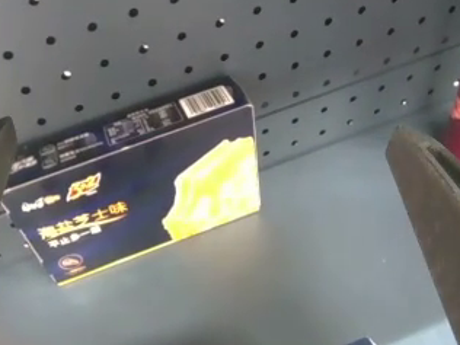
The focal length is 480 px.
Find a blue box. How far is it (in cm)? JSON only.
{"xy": [140, 179], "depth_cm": 31.8}
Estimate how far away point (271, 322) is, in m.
0.328
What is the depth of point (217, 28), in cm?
32.0
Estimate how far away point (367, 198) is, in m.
0.374
